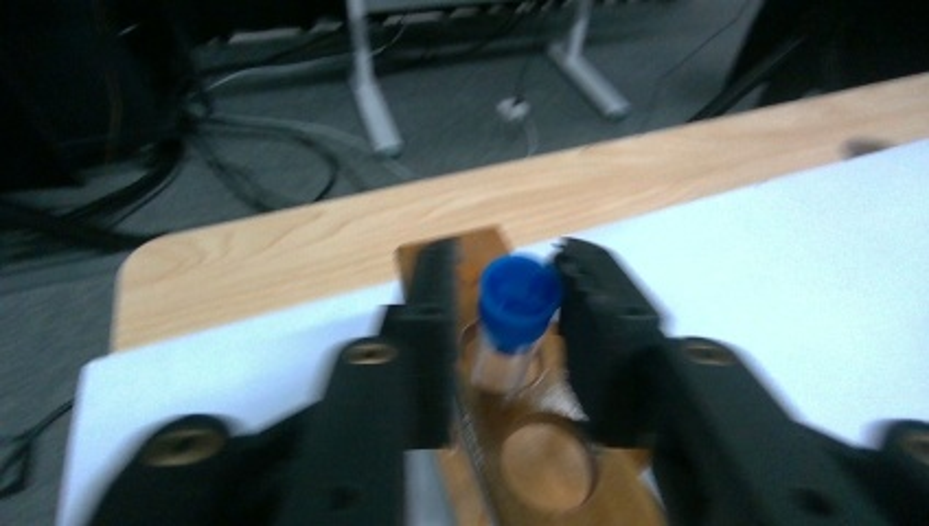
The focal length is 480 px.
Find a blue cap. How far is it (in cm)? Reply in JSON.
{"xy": [520, 286], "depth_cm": 8.7}
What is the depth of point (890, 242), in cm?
28.7
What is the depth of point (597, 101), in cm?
153.5
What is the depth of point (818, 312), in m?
0.249
